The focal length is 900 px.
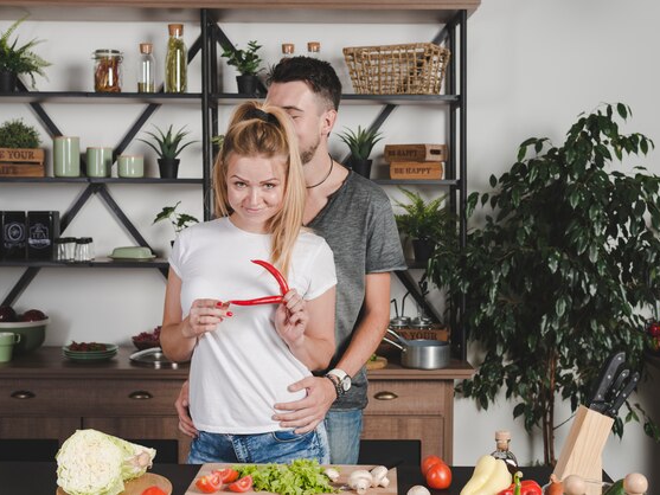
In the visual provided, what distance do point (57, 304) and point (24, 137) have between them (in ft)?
2.52

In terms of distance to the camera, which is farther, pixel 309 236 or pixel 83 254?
pixel 83 254

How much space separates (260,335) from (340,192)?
565 mm

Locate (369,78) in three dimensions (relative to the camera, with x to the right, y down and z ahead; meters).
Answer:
(0.16, -0.71, 3.78)

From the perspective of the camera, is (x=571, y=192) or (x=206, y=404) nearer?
(x=206, y=404)

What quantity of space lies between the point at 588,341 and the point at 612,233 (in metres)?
0.45

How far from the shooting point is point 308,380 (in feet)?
6.45

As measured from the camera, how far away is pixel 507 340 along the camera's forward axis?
3.69 meters

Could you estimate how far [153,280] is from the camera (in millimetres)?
4097

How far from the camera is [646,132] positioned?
4.06 meters

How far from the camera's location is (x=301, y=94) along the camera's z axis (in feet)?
7.52

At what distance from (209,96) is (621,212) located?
1743mm

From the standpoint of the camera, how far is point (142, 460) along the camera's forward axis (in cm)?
178

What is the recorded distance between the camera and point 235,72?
13.3 feet

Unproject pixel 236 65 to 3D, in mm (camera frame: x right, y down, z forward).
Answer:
(-401, -779, 3853)

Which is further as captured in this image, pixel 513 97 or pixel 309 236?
pixel 513 97

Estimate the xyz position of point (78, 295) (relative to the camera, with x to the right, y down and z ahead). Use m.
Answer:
(-1.14, 0.22, 4.09)

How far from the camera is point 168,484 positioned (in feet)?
5.75

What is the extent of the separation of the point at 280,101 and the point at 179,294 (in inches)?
23.0

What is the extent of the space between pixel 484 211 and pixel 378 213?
6.03 ft

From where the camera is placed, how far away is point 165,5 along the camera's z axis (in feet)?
12.0
